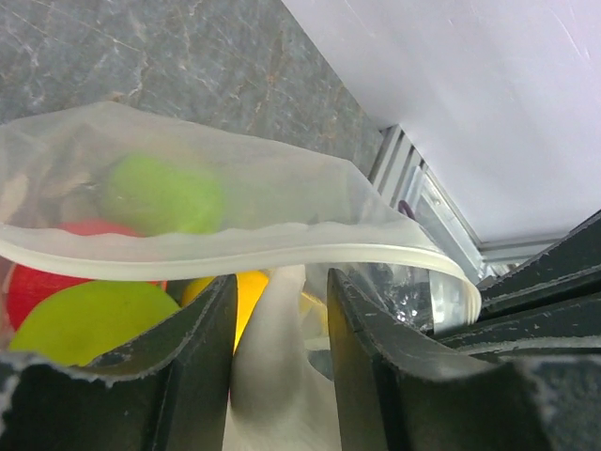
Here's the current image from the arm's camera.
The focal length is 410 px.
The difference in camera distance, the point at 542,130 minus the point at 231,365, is 40 cm.
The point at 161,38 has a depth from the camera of 35 cm.
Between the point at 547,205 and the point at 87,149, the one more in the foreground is the point at 87,149.
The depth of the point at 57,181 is 27 cm.
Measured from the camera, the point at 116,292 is 19 cm away.
